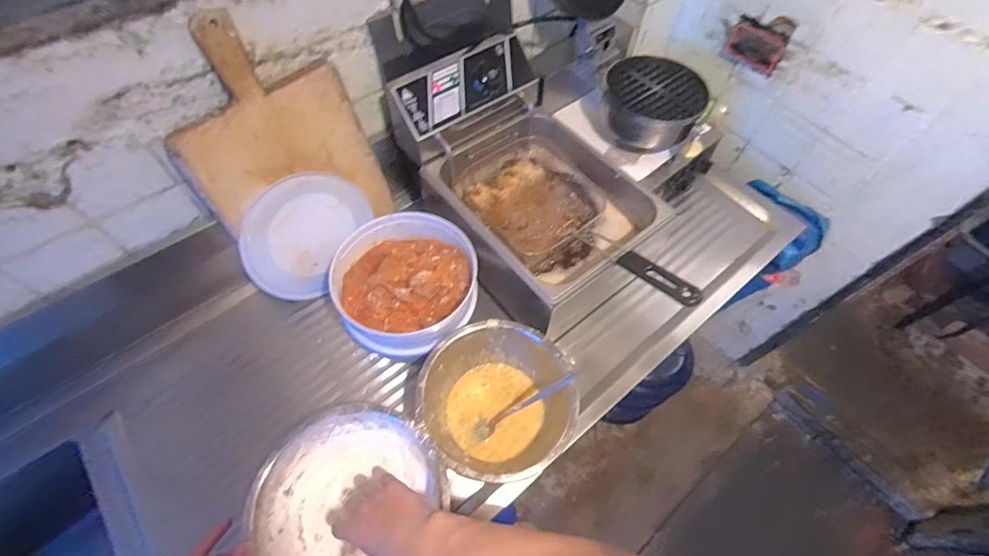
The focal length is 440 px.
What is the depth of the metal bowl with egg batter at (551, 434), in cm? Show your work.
Edges: (415, 400), (579, 400)
Actual size ≈ 23.5 cm
Size in pixels = 579 − 415 = 164 px
Depth = focal length × actual size / size in pixels = 440 × 23.5 / 164 = 63.0 cm
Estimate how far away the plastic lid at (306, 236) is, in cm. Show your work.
Edges: (338, 176), (266, 293)
Actual size ≈ 21.6 cm
Size in pixels = √((338 − 266)² + (293 − 176)²) = 137 px
Depth = focal length × actual size / size in pixels = 440 × 21.6 / 137 = 69.4 cm
